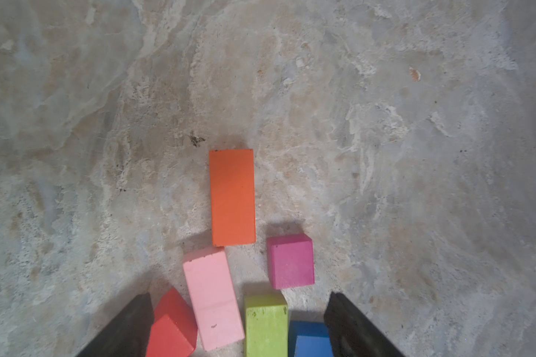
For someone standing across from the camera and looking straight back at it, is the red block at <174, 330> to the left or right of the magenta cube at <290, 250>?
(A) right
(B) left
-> (A) right
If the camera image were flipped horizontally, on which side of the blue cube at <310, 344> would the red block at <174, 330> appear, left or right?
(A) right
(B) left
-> (A) right
